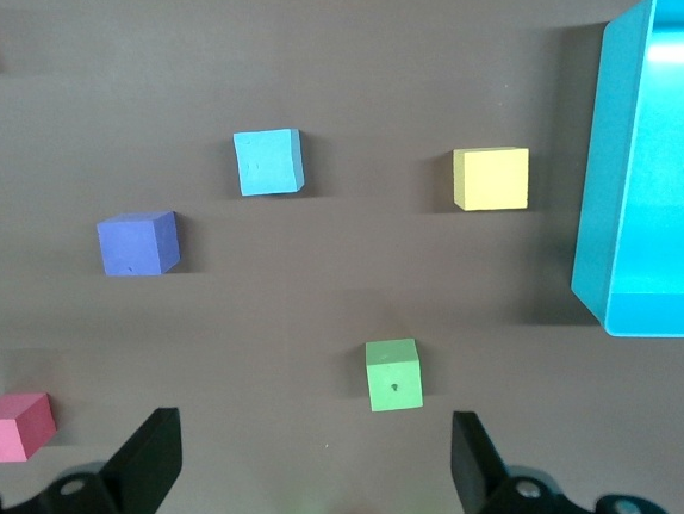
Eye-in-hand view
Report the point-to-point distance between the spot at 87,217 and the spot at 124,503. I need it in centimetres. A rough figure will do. 51
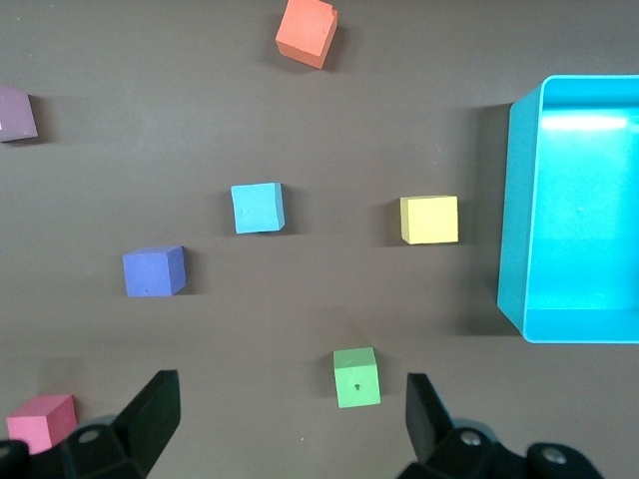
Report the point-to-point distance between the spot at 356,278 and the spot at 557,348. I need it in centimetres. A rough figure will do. 33
